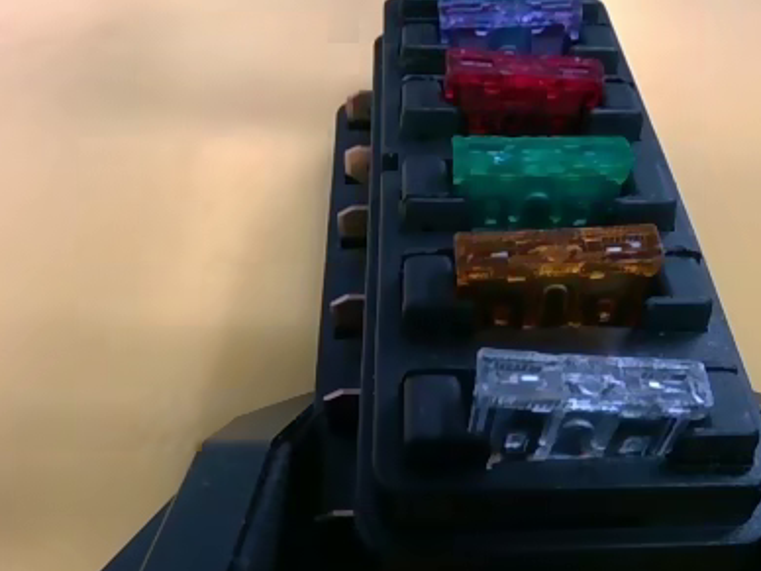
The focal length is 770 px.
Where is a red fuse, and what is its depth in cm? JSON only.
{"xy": [512, 93], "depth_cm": 10.3}
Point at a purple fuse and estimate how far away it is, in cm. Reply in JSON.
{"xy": [516, 24], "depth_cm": 11.0}
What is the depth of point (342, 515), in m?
0.077
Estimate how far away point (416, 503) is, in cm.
6.5
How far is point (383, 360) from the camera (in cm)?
7.4
